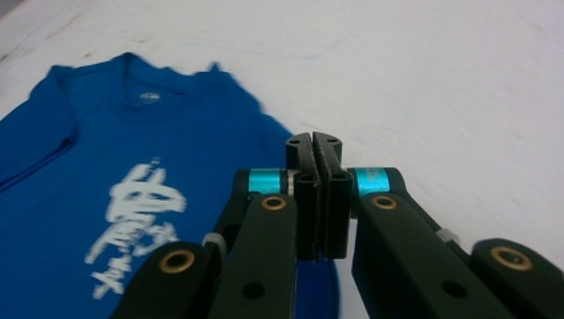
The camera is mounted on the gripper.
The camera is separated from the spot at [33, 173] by 24.7cm.
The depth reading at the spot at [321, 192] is 9.3cm.
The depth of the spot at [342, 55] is 23.5cm.
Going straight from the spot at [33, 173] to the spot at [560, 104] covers 38.6cm.
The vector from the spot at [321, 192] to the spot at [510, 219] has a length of 11.3cm.
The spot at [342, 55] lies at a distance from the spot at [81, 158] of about 23.4cm.
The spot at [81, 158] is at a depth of 24.2cm.
